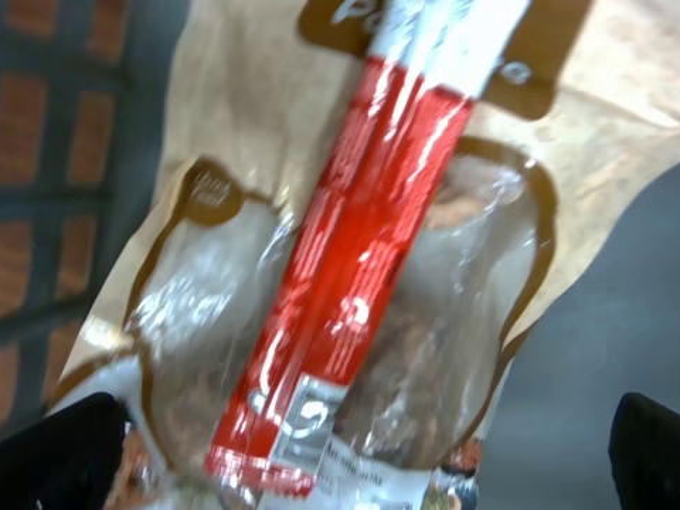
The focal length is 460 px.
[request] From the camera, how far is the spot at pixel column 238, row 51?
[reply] Seen from the camera, the spot at pixel column 238, row 51 lies at a depth of 13.2 centimetres.
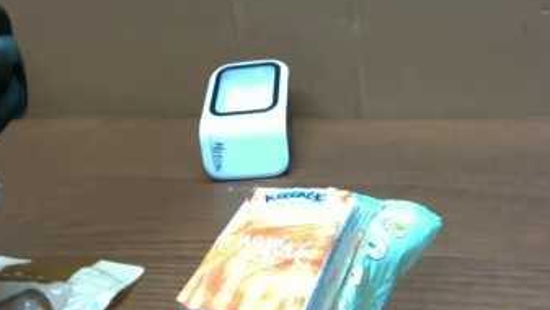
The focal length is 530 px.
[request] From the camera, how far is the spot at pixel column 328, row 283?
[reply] Seen from the camera, the spot at pixel column 328, row 283 lies at a depth of 20.8 centimetres.
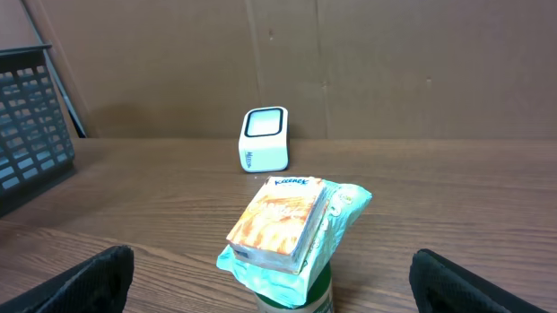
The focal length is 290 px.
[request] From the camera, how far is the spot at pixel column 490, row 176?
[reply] Seen from the camera, the spot at pixel column 490, row 176 lies at a depth of 43.6 centimetres.
